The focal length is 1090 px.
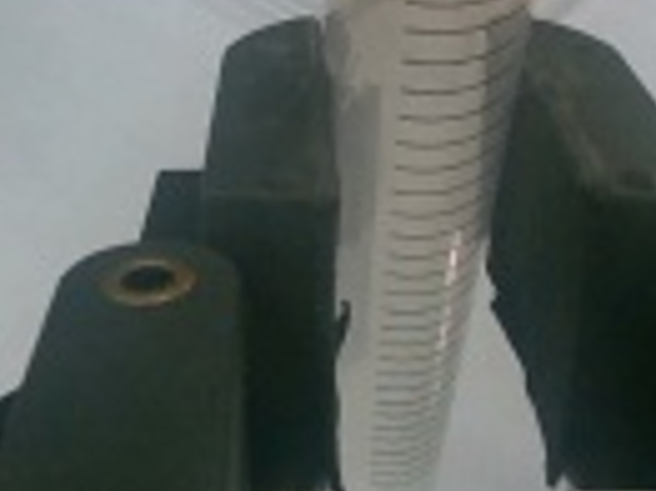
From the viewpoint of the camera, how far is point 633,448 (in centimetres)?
8.5

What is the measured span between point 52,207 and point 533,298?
22.8 cm

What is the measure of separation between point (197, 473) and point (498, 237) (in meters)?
0.05

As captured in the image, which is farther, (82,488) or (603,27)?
(603,27)

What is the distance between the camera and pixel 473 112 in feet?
0.27

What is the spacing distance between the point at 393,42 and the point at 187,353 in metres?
0.03

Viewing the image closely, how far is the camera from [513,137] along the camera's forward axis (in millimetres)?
90

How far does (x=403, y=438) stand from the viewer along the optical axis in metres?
0.12

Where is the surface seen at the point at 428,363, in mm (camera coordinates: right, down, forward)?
(10, 11, 108)

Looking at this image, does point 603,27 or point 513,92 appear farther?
point 603,27

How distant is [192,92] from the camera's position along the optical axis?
0.33 meters

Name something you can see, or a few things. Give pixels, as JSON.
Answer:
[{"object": "clear graduated tube", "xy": [433, 202]}]

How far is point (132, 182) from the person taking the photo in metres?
0.30

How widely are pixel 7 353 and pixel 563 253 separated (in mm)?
210

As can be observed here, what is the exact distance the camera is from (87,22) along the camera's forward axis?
13.84 inches

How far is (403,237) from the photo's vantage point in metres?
0.09

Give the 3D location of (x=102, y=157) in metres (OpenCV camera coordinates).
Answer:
(-0.064, -0.025, 0.310)
